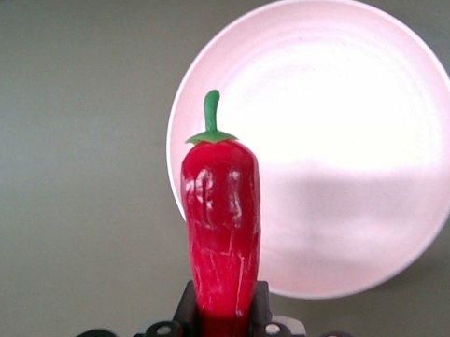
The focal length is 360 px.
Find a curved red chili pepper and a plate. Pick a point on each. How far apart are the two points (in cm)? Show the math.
Curved red chili pepper: at (220, 170), depth: about 11.9 cm
Plate: at (343, 105), depth: about 24.6 cm
Offset across the image: about 8.5 cm
Depth offset = 24.6 - 11.9 = 12.7 cm
Distance = sqrt(offset across the image^2 + depth offset^2) = sqrt(8.5^2 + 12.7^2) = 15.3 cm
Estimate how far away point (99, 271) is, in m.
0.331
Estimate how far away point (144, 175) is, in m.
0.311
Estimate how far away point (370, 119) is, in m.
0.240
